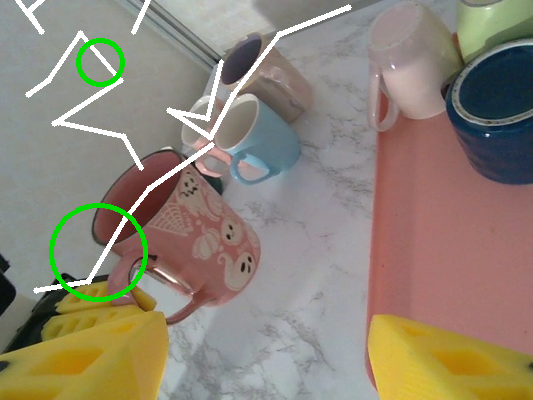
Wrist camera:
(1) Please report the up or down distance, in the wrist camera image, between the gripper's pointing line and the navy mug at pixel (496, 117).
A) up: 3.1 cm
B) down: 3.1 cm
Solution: A
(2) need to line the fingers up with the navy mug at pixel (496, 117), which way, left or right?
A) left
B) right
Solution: B
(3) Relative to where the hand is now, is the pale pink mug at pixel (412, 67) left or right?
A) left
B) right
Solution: B
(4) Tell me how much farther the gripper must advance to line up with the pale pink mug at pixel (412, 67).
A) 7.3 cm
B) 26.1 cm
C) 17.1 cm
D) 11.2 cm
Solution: B
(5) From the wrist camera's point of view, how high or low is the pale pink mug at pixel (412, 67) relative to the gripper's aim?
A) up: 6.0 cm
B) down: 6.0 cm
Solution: A
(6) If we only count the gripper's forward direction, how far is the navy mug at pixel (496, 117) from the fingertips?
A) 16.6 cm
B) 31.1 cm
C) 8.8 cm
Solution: A
